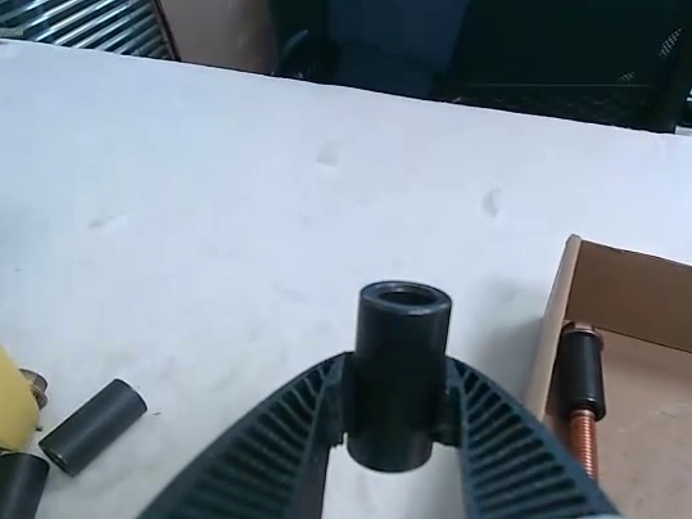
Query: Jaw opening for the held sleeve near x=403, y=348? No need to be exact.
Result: 2 centimeters
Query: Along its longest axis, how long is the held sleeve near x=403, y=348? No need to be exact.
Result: 4 centimeters
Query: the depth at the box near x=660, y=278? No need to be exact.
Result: 25 centimeters
